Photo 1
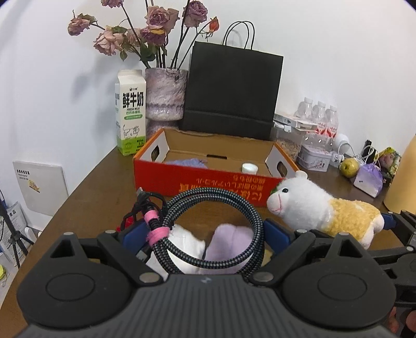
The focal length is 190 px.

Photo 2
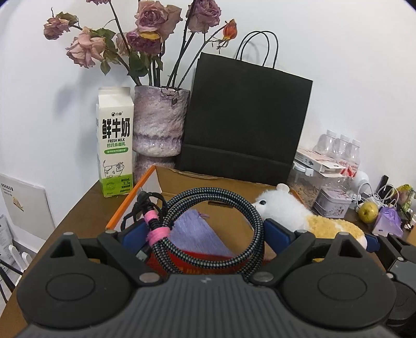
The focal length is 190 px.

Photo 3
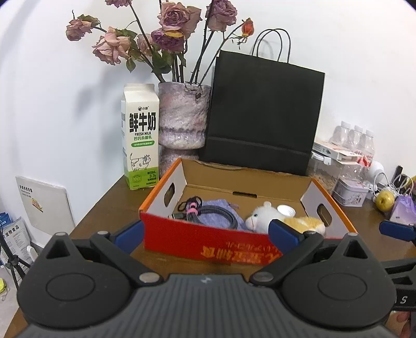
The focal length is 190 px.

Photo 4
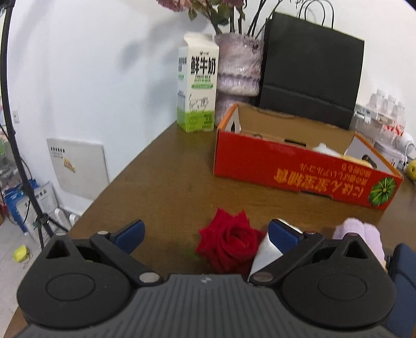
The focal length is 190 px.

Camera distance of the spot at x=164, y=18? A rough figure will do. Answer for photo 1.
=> 31 cm
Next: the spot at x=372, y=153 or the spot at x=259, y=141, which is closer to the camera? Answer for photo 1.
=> the spot at x=259, y=141
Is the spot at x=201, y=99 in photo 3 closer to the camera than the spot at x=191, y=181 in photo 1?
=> no
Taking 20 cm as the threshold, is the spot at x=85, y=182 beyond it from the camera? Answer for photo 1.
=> yes
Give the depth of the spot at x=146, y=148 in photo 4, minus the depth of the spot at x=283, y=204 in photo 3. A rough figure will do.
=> -8 cm
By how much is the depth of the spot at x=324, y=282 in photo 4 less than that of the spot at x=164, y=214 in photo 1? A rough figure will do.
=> 10 cm
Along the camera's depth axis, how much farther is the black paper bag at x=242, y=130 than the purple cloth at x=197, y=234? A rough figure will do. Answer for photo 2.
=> 7 cm
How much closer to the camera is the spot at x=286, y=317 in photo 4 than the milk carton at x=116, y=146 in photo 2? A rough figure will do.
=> 32 cm
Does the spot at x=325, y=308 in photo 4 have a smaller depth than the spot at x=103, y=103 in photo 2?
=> yes
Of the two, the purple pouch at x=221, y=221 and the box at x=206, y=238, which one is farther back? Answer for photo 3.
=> the purple pouch
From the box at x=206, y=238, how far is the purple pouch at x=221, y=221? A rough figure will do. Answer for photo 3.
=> 11 cm
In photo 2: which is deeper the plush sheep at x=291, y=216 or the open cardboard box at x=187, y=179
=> the open cardboard box
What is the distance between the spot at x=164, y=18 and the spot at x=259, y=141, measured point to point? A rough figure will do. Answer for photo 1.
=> 41 cm
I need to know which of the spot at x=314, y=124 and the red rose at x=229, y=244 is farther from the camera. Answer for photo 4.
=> the spot at x=314, y=124
